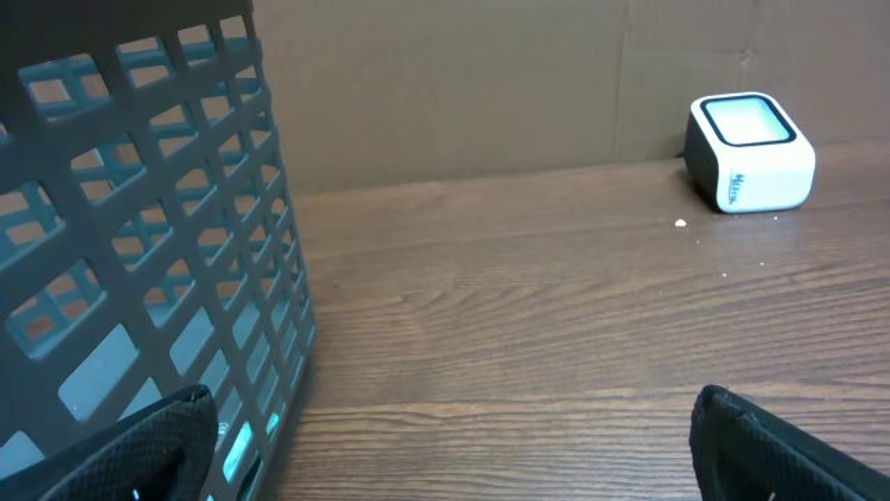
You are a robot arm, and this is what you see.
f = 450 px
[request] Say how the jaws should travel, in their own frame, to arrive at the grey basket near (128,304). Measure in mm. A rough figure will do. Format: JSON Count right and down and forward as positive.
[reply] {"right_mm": -93, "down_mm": 0, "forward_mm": 41}
